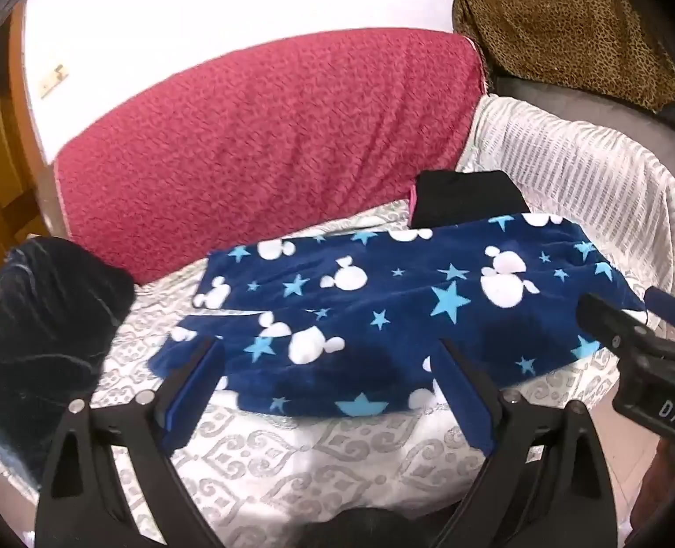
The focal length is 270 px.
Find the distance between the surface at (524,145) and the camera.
513 millimeters
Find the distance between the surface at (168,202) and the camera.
559 millimeters
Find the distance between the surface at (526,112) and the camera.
471 millimeters
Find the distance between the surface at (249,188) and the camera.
581 millimeters
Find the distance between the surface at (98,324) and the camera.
445 millimeters
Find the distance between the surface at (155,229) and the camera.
580 millimeters
